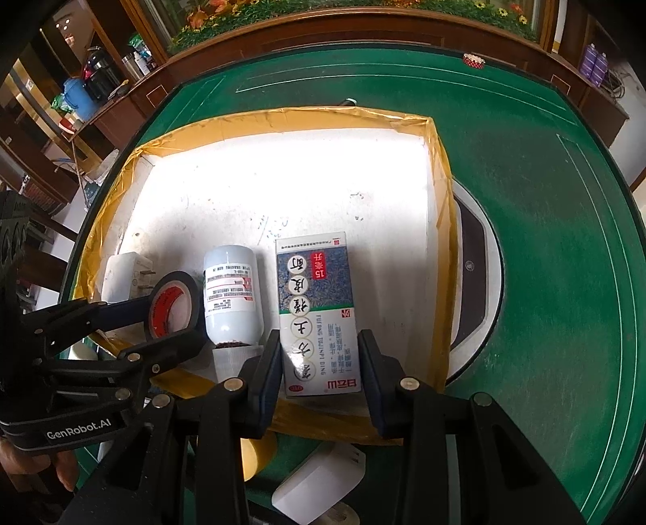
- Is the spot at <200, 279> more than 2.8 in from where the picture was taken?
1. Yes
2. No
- 1. Yes
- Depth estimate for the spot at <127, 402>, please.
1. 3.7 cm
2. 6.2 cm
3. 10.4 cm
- 2. 6.2 cm
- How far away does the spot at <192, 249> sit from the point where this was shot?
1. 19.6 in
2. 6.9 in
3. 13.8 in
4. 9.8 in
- 2. 6.9 in
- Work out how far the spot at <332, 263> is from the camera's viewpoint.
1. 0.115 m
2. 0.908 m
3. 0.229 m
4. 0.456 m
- 1. 0.115 m
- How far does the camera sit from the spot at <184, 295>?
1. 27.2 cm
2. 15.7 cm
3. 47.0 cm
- 2. 15.7 cm
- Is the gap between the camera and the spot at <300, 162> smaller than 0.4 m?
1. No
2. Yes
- 2. Yes
